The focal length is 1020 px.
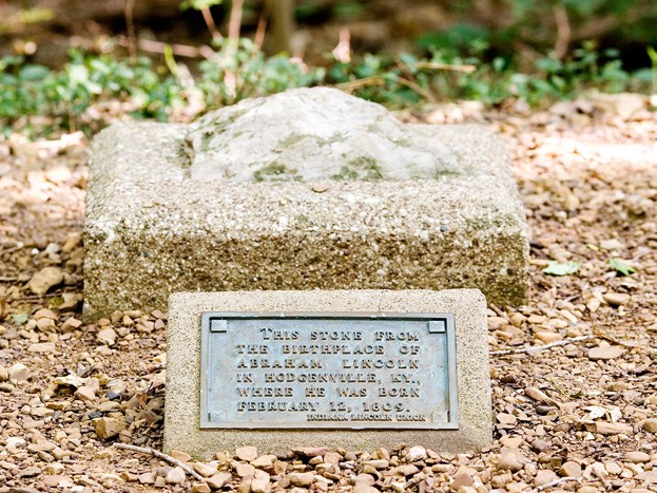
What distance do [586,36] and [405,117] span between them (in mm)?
4249

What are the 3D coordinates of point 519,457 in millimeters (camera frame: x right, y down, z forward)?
(544, 601, 2913)

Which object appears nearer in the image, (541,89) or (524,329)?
(524,329)

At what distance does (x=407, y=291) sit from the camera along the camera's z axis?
10.1 feet

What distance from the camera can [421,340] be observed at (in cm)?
301

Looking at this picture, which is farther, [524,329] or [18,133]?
[18,133]

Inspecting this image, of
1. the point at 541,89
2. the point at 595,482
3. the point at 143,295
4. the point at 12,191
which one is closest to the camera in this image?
the point at 595,482

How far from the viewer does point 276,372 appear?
9.71ft

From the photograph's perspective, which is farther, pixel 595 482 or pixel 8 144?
pixel 8 144

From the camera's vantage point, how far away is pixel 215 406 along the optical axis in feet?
9.55

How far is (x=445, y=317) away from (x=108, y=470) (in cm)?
107

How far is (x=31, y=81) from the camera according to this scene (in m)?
6.34

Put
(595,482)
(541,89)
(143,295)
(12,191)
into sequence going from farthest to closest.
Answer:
(541,89), (12,191), (143,295), (595,482)

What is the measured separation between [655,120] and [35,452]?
4.04 m

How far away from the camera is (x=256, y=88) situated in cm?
581

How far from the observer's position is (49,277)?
411 cm

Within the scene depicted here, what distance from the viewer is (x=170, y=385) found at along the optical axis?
2.93m

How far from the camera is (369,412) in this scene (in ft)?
9.64

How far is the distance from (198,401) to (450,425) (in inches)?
28.5

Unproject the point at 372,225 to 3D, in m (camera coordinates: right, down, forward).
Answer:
(0.16, -0.08, 3.66)

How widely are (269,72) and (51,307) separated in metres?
2.35

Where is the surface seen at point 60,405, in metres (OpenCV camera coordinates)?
(-0.86, 0.51, 3.26)

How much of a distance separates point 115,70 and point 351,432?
3239mm
